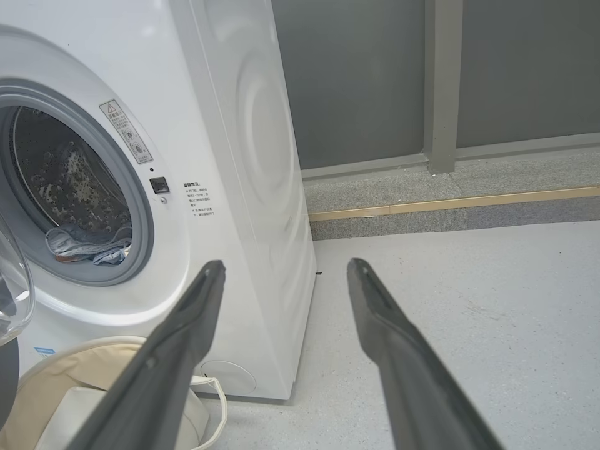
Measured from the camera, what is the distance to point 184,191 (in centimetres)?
39.0

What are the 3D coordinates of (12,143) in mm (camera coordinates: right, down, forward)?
(-511, -145, 503)

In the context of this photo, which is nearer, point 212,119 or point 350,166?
point 212,119

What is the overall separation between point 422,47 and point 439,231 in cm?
62.1

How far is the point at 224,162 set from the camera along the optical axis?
392mm

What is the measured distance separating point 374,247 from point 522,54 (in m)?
0.81

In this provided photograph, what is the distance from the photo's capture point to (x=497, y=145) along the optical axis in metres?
1.17

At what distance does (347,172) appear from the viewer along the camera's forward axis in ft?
4.17

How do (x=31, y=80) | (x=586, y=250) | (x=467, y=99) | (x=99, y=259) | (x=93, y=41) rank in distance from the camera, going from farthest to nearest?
(x=467, y=99) > (x=586, y=250) > (x=99, y=259) > (x=31, y=80) > (x=93, y=41)

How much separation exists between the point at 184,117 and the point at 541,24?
1.21 metres

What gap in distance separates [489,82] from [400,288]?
0.80m

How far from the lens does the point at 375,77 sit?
1.09m

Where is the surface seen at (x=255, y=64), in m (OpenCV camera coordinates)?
(-0.076, -0.275, 0.517)

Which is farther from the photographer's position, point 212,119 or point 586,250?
point 586,250

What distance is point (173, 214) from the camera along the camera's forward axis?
0.43 metres

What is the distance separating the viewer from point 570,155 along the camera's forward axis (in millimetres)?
1084

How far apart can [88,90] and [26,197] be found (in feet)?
1.11

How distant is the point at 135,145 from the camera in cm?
39.1

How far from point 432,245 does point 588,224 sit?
0.47 metres

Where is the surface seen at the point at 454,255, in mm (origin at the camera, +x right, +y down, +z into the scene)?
(464, 92, 938)

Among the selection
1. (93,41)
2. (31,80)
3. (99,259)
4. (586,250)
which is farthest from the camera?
(586,250)

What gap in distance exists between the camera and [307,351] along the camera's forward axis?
71.4 cm

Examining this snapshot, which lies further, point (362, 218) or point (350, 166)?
point (350, 166)
